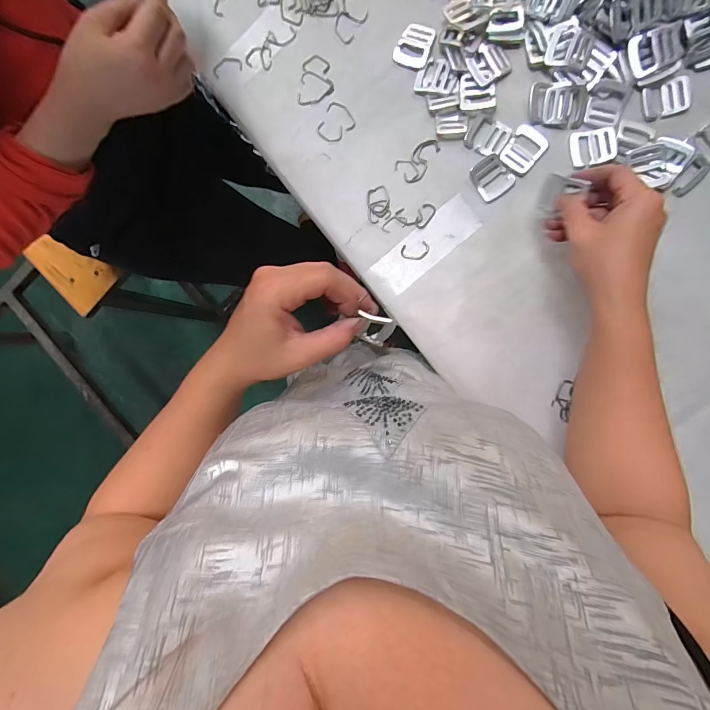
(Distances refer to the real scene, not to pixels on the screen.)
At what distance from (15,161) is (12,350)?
1.56 metres

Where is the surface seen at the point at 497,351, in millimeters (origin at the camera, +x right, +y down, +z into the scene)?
(164, -4, 433)

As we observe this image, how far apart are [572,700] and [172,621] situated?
15.8 cm

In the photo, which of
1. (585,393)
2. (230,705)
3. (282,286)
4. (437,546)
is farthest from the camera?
(585,393)

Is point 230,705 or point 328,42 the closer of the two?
point 230,705

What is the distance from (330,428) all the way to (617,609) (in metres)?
0.15

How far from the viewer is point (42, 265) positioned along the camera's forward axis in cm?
67.0

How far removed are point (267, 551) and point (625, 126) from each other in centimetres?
51.6

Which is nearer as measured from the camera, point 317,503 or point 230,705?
point 230,705

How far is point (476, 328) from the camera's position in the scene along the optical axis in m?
0.43

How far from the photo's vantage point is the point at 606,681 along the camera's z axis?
0.488ft

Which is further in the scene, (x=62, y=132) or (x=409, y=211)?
(x=409, y=211)

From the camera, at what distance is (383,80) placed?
0.42m

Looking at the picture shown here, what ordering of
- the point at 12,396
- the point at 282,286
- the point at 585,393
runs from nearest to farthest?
the point at 282,286, the point at 585,393, the point at 12,396

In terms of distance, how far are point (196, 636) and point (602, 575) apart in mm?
179

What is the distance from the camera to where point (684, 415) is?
1.379ft

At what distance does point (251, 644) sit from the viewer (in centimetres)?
15.3

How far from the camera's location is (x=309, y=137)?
440mm

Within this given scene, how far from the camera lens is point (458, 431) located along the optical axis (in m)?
0.22

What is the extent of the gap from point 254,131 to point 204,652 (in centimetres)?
48.7

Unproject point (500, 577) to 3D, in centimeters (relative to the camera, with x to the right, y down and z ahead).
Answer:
(7.0, 10.6, 18.1)

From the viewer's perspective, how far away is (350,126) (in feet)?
1.43

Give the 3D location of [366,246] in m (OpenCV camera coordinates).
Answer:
(0.013, -0.128, 0.442)
